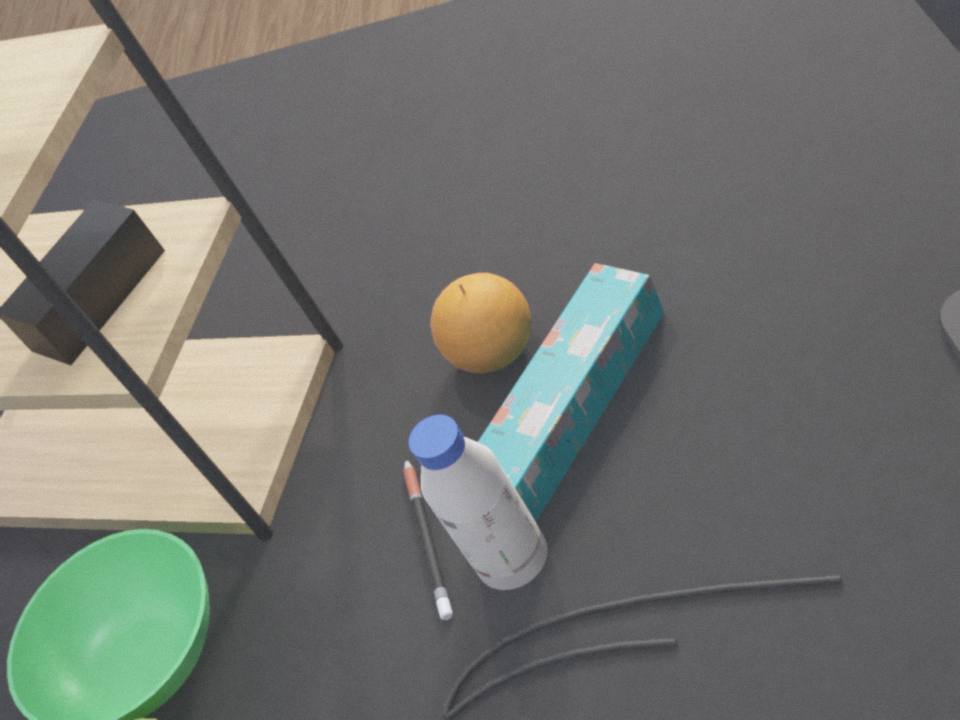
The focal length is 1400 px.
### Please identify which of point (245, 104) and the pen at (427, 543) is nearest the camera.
Pretty sure it's the pen at (427, 543).

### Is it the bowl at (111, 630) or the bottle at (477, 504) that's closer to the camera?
Pretty sure it's the bottle.

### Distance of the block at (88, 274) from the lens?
Close to 90.4cm.

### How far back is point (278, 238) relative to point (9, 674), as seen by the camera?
Around 26.9cm deeper.

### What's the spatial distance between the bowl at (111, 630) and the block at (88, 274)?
They're about 25.5cm apart.

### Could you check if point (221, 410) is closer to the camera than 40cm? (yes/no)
no

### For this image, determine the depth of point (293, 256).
It's about 117.0cm away.

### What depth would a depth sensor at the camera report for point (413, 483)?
95.8cm.

